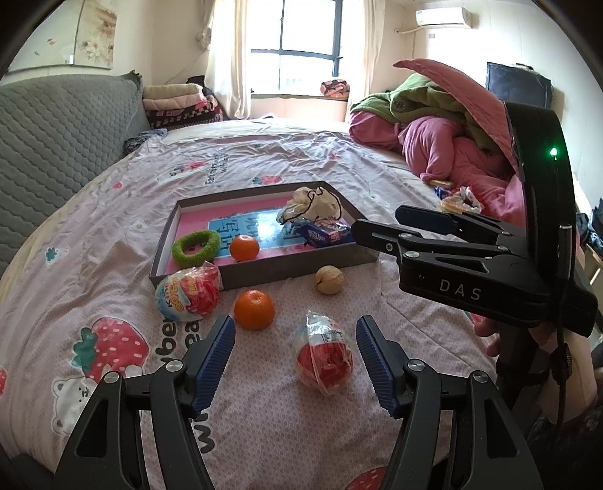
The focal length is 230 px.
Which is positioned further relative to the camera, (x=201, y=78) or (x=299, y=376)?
(x=201, y=78)

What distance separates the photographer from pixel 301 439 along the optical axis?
142mm

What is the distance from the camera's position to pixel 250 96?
7.516ft

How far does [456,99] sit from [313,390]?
92.9 cm

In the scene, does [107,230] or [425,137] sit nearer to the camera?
[107,230]

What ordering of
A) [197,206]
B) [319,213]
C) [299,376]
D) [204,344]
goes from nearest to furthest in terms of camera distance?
1. [204,344]
2. [299,376]
3. [319,213]
4. [197,206]

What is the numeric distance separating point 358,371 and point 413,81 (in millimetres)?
1133

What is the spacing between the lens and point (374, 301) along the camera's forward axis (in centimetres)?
25.3

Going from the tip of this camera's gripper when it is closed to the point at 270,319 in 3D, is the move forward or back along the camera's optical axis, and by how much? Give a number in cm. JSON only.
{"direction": "forward", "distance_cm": 9.2}

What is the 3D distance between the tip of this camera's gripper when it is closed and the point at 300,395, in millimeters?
93

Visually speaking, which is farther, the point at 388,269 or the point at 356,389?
the point at 388,269

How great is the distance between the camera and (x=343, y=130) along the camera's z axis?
1.09 m

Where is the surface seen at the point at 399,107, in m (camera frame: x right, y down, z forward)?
(0.426, -0.632, 0.758)

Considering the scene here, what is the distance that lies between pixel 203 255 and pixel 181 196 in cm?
26.9

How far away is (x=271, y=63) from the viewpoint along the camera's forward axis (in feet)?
8.17

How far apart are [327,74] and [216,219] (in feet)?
12.10

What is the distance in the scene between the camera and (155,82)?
5.544 feet

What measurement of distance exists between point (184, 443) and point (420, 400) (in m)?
0.07

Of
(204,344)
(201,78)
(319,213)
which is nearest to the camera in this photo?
(204,344)

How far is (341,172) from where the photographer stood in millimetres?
598

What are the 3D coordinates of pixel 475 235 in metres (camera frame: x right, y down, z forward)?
(0.141, -0.019, 0.146)

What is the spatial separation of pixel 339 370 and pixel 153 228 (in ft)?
1.27

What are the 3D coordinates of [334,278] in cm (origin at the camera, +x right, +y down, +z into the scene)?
(4.0, 2.2, 25.2)

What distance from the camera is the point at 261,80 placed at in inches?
102.92

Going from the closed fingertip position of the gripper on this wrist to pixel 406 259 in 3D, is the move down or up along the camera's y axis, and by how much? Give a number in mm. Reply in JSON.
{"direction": "up", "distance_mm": 34}

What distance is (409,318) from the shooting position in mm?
236

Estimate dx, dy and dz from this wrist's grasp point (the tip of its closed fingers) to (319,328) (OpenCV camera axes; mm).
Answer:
(18, 21, 51)
